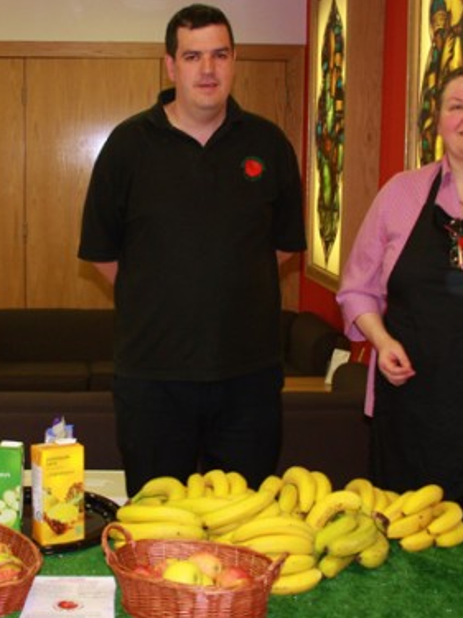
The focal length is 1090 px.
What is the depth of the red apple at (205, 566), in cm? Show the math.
Edge pixels: (192, 554), (216, 578)
True size ~ 5.4 cm
Size in the image = sqrt((216 - 192)**2 + (578 - 554)**2) = 34 px
Depth = focal length * true size / size in the image = 1090 * 5.4 / 34 = 173.1 cm
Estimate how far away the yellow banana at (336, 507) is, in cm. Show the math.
Edge pixels: (305, 520), (359, 495)
True size ~ 11.1 cm
Size in the image = sqrt((359 - 305)**2 + (520 - 495)**2) = 60 px
Depth = focal length * true size / size in the image = 1090 * 11.1 / 60 = 201.7 cm
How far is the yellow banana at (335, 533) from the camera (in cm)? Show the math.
Edge pixels: (314, 546), (358, 514)
True size ~ 9.7 cm
Size in the image = sqrt((358 - 314)**2 + (546 - 514)**2) = 54 px
Depth = focal length * true size / size in the image = 1090 * 9.7 / 54 = 195.8 cm
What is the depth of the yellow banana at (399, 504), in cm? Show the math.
Edge pixels: (413, 492), (387, 519)
True size ~ 7.4 cm
Size in the image = sqrt((413 - 387)**2 + (519 - 492)**2) = 37 px
Depth = focal length * true size / size in the image = 1090 * 7.4 / 37 = 218.0 cm
